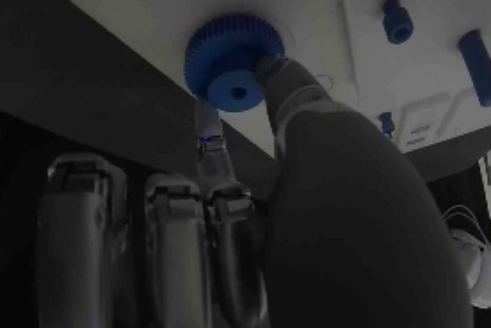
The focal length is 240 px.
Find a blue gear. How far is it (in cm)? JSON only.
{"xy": [221, 59], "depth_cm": 12.7}
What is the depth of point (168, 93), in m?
0.169
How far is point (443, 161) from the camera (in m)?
0.468
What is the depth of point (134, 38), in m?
0.113
